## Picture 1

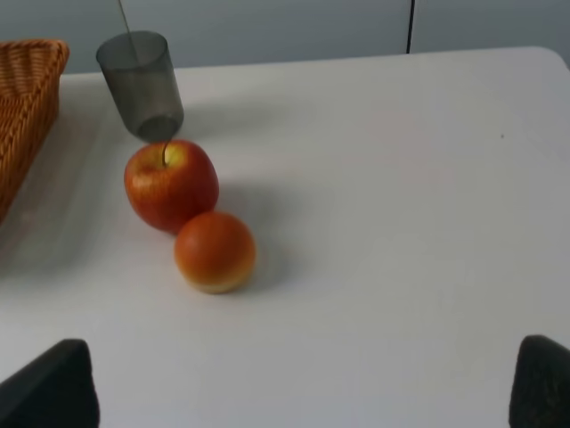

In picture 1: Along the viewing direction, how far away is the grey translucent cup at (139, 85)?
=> Approximately 51.8 cm
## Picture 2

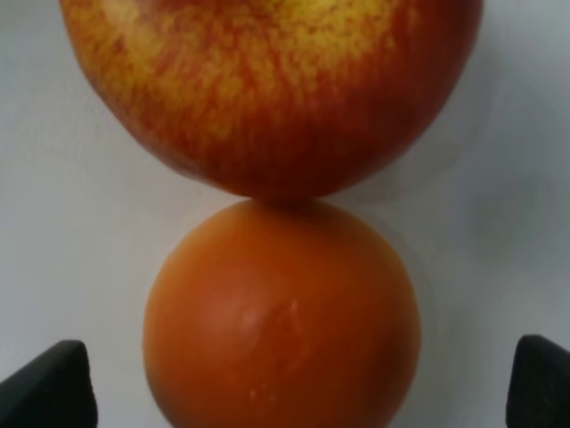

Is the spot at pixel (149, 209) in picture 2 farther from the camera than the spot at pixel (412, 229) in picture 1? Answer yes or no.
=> No
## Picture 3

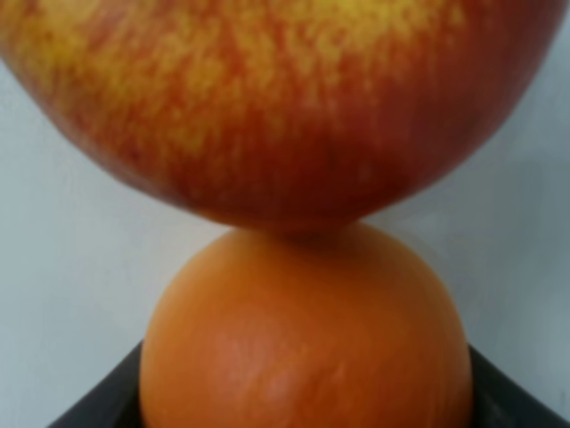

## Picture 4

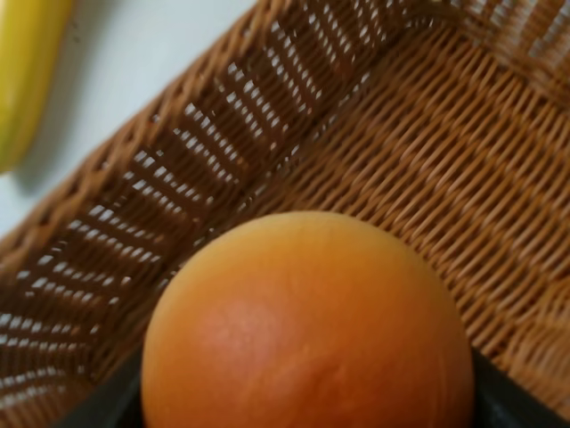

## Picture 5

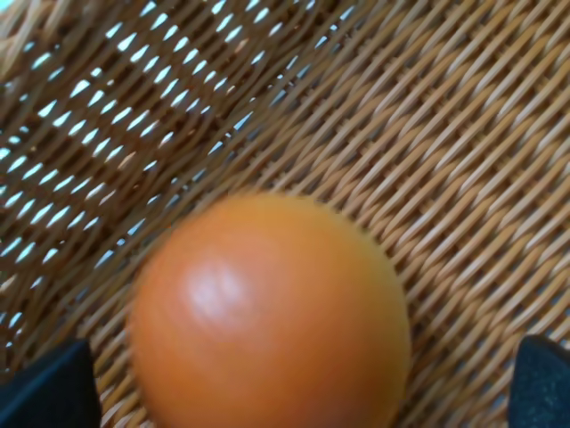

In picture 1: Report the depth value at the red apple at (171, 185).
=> Approximately 43.4 cm
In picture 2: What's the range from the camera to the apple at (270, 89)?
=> Approximately 7.9 cm
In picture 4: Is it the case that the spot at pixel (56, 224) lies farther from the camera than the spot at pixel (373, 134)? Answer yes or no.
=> No
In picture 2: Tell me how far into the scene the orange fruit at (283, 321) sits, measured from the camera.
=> Approximately 10.2 cm
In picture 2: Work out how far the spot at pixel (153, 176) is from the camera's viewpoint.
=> Approximately 14.9 cm
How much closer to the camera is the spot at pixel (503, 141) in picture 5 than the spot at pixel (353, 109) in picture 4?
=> 8.0 cm
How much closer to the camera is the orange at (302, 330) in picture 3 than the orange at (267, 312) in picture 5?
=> 3.8 cm
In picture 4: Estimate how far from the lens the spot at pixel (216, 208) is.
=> Approximately 23.6 cm
